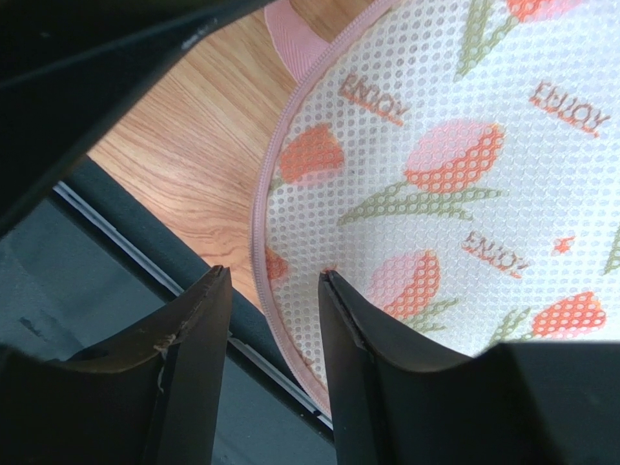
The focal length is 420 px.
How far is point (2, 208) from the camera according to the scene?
0.044 meters

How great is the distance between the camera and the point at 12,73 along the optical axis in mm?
44

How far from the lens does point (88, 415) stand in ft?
0.153

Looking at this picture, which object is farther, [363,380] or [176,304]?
[176,304]

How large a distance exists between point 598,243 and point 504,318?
37 mm

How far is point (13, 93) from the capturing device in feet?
0.147

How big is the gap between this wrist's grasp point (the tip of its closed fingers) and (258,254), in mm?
11

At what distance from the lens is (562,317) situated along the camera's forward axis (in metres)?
0.149

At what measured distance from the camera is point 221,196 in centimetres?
18.7

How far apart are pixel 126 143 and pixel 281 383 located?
0.461ft

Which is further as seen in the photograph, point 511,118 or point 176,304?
point 511,118

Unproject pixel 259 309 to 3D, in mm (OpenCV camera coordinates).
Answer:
(-25, 37, 203)

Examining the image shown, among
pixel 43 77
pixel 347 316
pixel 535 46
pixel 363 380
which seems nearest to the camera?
pixel 43 77

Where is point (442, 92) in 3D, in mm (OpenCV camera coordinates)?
(39, -42, 128)

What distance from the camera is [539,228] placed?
138 millimetres

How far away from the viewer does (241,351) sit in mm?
211

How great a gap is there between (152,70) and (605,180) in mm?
133

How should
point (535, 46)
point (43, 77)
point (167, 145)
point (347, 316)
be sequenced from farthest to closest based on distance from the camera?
point (167, 145), point (535, 46), point (347, 316), point (43, 77)

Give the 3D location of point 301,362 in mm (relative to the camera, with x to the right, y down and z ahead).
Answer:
(-3, 48, 154)

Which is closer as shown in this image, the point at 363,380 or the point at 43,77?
the point at 43,77

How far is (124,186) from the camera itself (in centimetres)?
18.7

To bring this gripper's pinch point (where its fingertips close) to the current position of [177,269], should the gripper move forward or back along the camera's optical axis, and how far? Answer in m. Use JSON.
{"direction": "forward", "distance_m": 0.051}

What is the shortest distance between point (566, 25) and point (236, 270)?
15.1 centimetres

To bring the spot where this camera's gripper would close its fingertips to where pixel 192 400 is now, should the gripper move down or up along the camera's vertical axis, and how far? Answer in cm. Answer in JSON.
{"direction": "down", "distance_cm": 1.9}

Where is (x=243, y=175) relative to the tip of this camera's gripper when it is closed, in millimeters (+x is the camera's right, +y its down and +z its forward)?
(-16, -42, 35)

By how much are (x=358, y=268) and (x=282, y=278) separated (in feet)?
0.087

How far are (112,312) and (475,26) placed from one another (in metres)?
0.193
